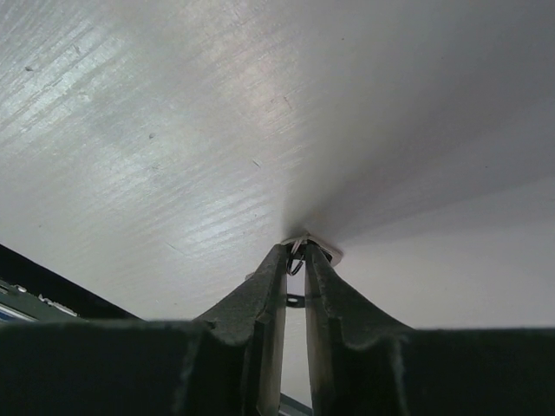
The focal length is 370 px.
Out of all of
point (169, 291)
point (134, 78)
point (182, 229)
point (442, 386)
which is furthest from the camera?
point (169, 291)

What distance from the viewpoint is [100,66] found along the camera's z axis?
0.107 m

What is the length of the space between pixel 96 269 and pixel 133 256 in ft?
0.111

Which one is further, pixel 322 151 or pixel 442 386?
pixel 322 151

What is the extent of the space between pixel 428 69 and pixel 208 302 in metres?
0.171

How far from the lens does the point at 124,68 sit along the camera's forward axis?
106 millimetres

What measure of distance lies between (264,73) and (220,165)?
40 mm

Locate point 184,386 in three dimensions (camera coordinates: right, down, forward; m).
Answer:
(-0.008, 0.015, 0.031)

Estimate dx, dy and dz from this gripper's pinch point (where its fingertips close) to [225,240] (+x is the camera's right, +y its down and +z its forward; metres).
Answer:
(-0.029, -0.003, 0.014)

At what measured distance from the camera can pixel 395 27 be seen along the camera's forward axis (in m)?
0.084

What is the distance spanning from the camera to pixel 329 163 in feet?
0.390

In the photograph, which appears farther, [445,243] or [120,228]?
[120,228]

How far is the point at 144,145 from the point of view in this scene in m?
0.127

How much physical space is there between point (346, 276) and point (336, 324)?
100mm

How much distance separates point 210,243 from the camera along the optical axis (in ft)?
0.547

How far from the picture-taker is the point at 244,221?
0.491ft

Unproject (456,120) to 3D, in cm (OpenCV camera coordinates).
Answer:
(4.9, -2.4, 9.9)

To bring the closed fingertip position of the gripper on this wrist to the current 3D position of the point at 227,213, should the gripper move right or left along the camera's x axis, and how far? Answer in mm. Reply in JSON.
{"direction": "left", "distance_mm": 26}

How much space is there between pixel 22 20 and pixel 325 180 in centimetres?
9.5

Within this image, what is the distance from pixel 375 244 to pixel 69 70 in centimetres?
11.9

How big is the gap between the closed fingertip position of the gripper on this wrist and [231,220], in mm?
28

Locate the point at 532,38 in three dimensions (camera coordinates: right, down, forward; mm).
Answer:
(58, -38, 80)

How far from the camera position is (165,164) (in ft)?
0.436

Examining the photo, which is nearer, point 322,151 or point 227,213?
point 322,151

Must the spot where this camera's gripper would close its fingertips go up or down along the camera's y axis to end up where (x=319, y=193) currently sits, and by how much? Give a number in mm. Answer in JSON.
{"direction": "up", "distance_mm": 22}

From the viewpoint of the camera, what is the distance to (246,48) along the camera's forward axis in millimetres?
95

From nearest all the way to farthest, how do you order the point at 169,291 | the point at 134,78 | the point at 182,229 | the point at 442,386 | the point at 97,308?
the point at 442,386 → the point at 134,78 → the point at 182,229 → the point at 169,291 → the point at 97,308
